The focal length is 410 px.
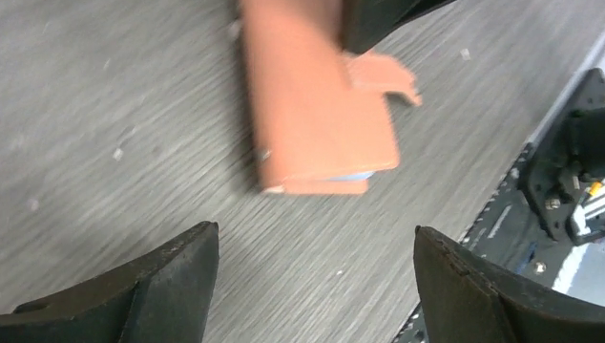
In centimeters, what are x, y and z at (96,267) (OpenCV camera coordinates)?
(-7.9, 3.7, 16.2)

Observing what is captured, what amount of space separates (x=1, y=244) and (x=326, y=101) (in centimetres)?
13.8

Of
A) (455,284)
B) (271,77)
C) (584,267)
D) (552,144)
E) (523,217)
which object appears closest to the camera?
(455,284)

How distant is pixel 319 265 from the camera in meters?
0.22

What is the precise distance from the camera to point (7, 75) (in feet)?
0.51

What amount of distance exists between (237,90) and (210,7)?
0.133 feet

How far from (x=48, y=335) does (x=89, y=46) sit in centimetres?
14.2

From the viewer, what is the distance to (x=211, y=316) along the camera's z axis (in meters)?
0.18

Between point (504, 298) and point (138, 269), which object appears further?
point (138, 269)

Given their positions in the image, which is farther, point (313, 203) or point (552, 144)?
point (552, 144)

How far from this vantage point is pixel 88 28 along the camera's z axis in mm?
170

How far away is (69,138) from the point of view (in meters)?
0.16

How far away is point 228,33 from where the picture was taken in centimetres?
20.2

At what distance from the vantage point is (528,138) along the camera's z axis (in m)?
0.34

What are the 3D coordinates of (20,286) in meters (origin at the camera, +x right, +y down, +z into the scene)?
(-0.100, 0.041, 0.149)

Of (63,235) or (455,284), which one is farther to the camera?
(63,235)

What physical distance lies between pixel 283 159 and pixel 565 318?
0.431 feet

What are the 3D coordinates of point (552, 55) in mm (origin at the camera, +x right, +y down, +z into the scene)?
(236, -109, 379)

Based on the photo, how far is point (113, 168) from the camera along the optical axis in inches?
6.65

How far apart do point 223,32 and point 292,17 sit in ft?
0.11

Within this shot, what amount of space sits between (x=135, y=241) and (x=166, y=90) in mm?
66

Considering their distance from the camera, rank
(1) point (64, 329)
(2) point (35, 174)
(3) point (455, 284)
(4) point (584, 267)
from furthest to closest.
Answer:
(4) point (584, 267), (2) point (35, 174), (3) point (455, 284), (1) point (64, 329)

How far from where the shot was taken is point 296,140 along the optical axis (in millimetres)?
181
